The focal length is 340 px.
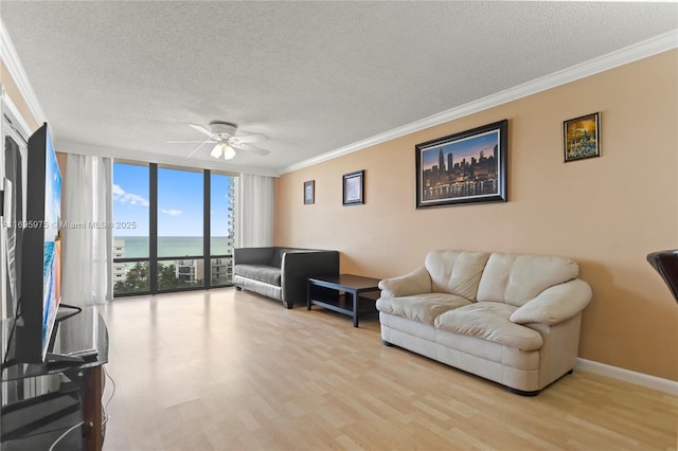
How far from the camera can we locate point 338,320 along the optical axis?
14.0ft

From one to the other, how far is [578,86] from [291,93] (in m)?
2.49

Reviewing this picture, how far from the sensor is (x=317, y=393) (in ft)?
7.56

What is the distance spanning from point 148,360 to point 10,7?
8.57 feet

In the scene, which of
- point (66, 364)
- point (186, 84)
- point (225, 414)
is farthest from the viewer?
point (186, 84)

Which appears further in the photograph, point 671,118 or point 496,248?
point 496,248

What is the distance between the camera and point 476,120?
3.58 metres

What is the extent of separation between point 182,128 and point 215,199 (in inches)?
101

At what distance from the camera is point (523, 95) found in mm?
3172

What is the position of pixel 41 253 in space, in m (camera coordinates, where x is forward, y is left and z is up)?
(1.23, 1.08, -0.10)

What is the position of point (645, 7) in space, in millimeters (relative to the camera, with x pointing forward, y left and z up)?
(2059, -1859, 1320)

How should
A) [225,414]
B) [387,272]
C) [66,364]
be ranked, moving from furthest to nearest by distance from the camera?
1. [387,272]
2. [225,414]
3. [66,364]

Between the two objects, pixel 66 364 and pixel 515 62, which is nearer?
pixel 66 364

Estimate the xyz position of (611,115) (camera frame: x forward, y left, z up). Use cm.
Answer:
(264, -212, 85)

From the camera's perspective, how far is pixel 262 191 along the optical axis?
6.98m

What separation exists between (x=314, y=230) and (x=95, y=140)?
11.6ft

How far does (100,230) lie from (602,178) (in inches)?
250

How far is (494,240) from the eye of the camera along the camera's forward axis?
342 centimetres

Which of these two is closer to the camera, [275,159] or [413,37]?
[413,37]

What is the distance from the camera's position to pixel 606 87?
2678mm

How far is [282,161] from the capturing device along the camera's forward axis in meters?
6.36

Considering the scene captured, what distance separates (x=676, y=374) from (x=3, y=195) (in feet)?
14.0

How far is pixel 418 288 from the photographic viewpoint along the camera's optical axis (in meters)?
3.53
